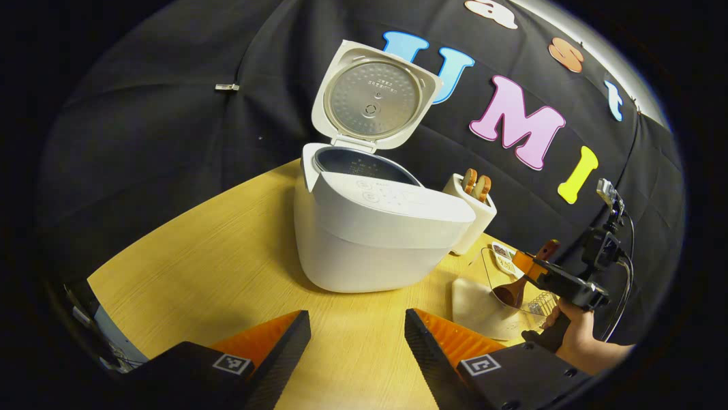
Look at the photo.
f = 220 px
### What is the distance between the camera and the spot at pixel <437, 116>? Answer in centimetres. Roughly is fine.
65 centimetres

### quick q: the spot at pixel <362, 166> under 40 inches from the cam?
Yes

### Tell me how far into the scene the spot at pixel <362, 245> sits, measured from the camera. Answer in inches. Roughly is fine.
9 inches

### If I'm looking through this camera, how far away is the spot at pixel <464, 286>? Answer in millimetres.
405 millimetres

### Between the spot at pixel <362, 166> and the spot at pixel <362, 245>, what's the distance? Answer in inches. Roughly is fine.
11 inches

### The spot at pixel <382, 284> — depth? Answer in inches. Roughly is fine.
12 inches

